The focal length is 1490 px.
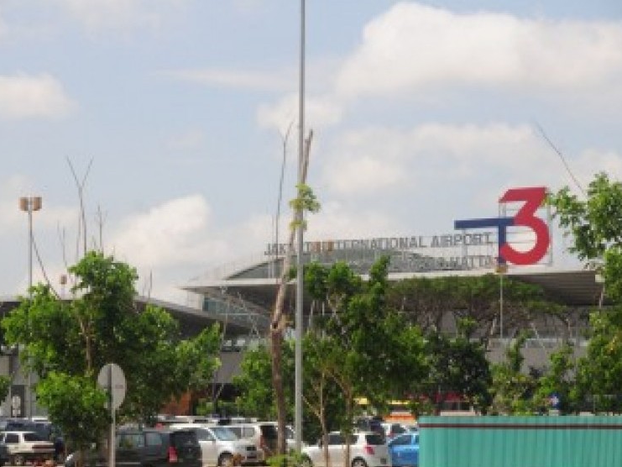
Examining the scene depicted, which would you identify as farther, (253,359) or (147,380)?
(253,359)

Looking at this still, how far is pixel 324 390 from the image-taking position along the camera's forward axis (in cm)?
3910

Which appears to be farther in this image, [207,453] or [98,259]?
[207,453]

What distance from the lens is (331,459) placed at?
49692 millimetres

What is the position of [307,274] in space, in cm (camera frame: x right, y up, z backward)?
(-9, -104, -3797)

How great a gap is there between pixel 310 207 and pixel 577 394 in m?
22.0

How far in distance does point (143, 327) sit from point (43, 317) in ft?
8.18

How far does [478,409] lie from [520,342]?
5642mm

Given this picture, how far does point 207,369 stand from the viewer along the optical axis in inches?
2018

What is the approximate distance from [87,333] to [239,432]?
19.9 m

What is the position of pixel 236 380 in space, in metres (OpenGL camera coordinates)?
(-2.95, -5.81, -58.77)

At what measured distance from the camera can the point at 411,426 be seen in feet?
236

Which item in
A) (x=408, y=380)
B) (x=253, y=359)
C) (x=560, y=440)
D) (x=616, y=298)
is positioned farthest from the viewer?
(x=253, y=359)

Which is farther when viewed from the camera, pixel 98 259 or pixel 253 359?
pixel 253 359

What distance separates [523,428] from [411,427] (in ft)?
127

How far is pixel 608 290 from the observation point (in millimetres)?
23697

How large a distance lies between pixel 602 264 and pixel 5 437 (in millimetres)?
36988

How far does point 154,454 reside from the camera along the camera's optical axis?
40165mm

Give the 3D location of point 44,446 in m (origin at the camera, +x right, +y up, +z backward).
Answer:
(-10.11, -8.06, -56.38)

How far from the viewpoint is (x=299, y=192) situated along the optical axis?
34062 mm

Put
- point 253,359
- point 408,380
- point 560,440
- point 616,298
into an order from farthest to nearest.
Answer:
point 253,359 > point 408,380 > point 560,440 > point 616,298

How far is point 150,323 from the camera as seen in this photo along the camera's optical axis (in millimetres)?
34887

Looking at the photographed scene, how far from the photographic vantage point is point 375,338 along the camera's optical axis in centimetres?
3673
